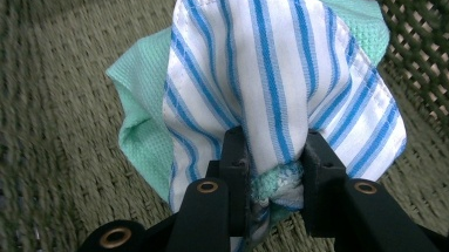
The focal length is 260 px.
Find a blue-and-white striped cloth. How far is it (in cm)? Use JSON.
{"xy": [271, 73], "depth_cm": 8.6}
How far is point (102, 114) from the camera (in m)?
0.191
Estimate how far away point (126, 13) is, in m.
0.219
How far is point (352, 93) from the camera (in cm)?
10.2
